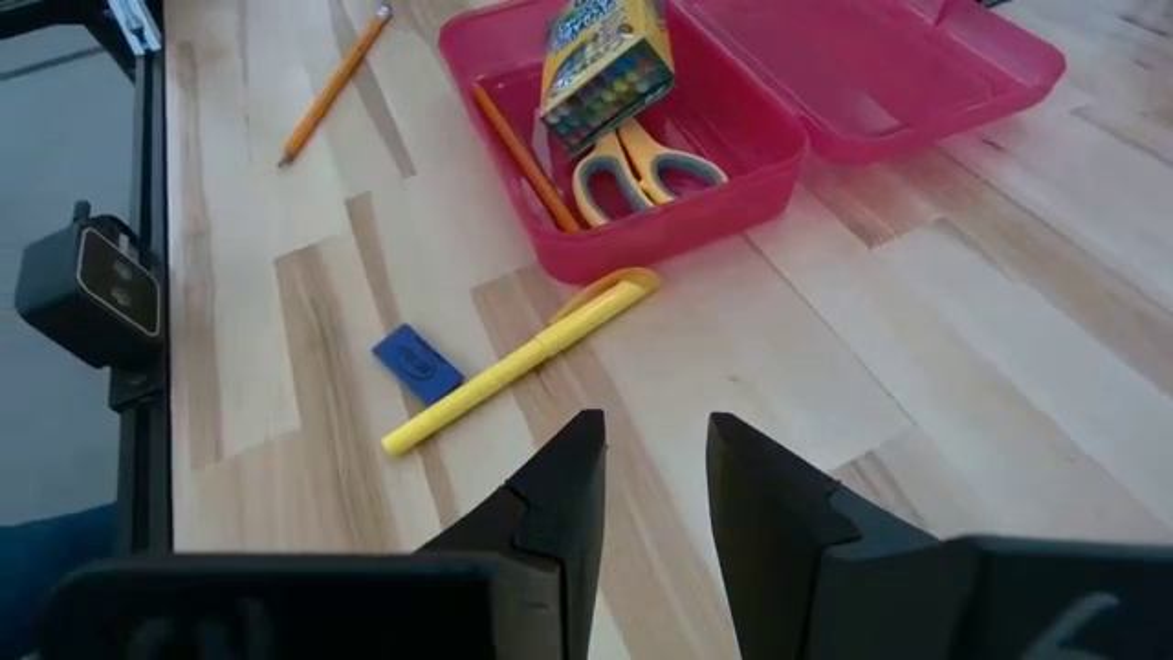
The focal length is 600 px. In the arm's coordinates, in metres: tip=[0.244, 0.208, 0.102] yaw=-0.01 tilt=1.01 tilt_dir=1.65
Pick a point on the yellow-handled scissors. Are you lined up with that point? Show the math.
Yellow-handled scissors: at (642, 175)
Spot straight below the gripper: (672, 590)
Gap right in the image ≈ 0.000 m
Gap up in the image ≈ 0.198 m
Image right, in the arm's axes = (cos(yaw), sin(yaw)) = (cos(-0.01), sin(-0.01)) = (1.000, -0.010)
Image up, in the arm's axes = (-sin(yaw), cos(yaw)) = (0.010, 1.000)
Move = gap right × image right + gap up × image up = 0.000 × (1.000, -0.010) + 0.198 × (0.010, 1.000) = (0.002, 0.198) m
Goal = tip + move = (0.244, 0.208) + (0.002, 0.198) = (0.246, 0.406) m
Length of the move = √(0.002² + 0.198²) = 0.198 m
Lined up (within 0.02 m)? 0.198 ≥ 0.02, so no
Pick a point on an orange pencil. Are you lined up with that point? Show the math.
Orange pencil: at (523, 154)
Spot straight below the gripper: (672, 590)
Gap right in the image ≈ -0.065 m
Gap up in the image ≈ 0.226 m
Image right, in the arm's axes = (cos(yaw), sin(yaw)) = (cos(-0.01), sin(-0.01)) = (1.000, -0.010)
Image up, in the arm's axes = (-sin(yaw), cos(yaw)) = (0.010, 1.000)
Move = gap right × image right + gap up × image up = -0.065 × (1.000, -0.010) + 0.226 × (0.010, 1.000) = (-0.063, 0.227) m
Goal = tip + move = (0.244, 0.208) + (-0.063, 0.227) = (0.181, 0.435) m
Length of the move = √((-0.063)² + 0.227²) = 0.236 m
Lined up (within 0.02 m)? 0.236 ≥ 0.02, so no
